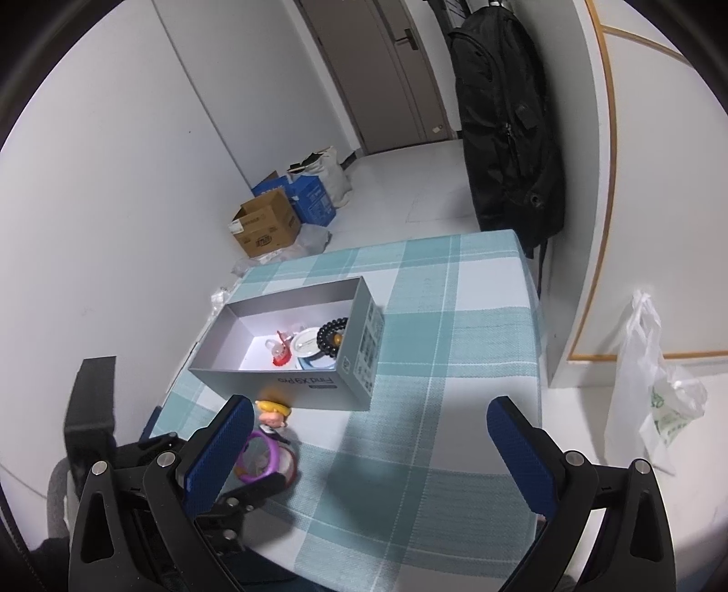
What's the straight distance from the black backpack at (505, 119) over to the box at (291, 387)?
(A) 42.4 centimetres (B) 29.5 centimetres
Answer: (A) 42.4 centimetres
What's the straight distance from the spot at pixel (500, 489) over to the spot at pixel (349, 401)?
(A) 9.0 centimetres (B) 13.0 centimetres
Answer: (B) 13.0 centimetres
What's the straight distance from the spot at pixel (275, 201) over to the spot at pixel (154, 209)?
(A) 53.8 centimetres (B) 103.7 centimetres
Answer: (A) 53.8 centimetres
